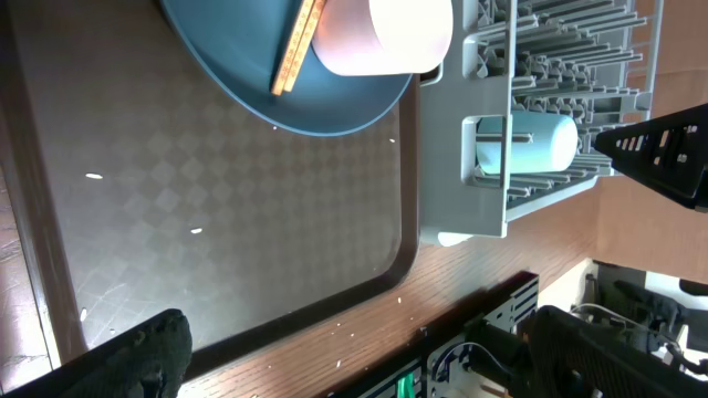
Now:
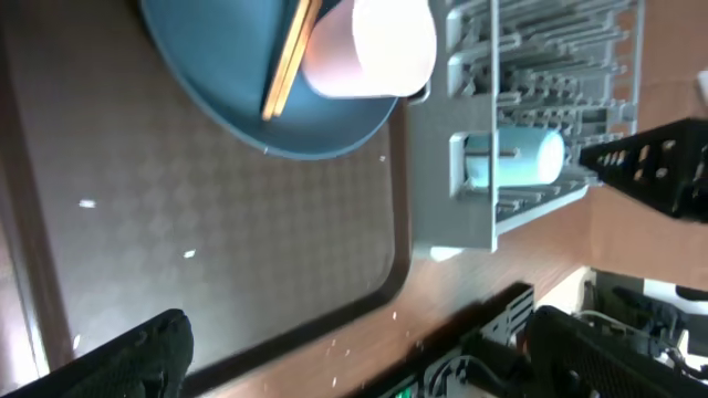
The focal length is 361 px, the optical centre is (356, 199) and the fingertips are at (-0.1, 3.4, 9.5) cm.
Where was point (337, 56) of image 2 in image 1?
[352, 32]
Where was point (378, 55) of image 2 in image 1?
[395, 31]
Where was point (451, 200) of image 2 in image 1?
[462, 185]
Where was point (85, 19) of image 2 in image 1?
out of view
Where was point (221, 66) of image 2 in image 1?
[232, 40]
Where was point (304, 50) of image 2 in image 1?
[317, 24]
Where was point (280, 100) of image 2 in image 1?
[290, 76]
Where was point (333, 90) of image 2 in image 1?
[345, 68]
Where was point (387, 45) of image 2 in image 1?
[404, 21]
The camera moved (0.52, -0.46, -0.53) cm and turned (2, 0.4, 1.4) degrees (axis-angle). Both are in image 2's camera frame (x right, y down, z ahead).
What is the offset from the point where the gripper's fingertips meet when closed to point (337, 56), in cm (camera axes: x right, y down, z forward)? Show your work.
In image 1: (352, 32)
Lens distortion: small
Corrected for the turn = (352, 32) rotated by (-2, -0.4, -1.4) degrees = (346, 47)
Shift in x = 346 - 337 = 9 px, too small to triangulate
Depth ≈ 23.1 cm
Right of the camera = (x - centre x) × depth / focal length = (337 - 356) × 23.1 / 361 = -1.2 cm
Down from the camera = (y - centre y) × depth / focal length = (56 - 199) × 23.1 / 361 = -9.2 cm
From the fingertips = (right, down, depth) - fingertips = (-1.2, -9.2, 23.1) - (-0.1, 3.4, 9.5) = (-1.1, -12.6, 13.6) cm
Is that point where the fingertips would close? no
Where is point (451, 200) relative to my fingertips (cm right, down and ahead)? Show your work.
In image 1: (462, 185)
Lens distortion: small
Corrected for the turn = (462, 185) rotated by (-2, -0.4, -1.4) degrees = (459, 195)
Shift in x = 459 - 451 = 8 px, too small to triangulate
Depth ≈ 34.7 cm
Right of the camera = (x - centre x) × depth / focal length = (451 - 356) × 34.7 / 361 = 9.1 cm
Down from the camera = (y - centre y) × depth / focal length = (200 - 199) × 34.7 / 361 = 0.1 cm
From the fingertips = (right, down, depth) - fingertips = (9.1, 0.1, 34.7) - (-0.1, 3.4, 9.5) = (9.2, -3.3, 25.2) cm
Is that point where the fingertips would close? no
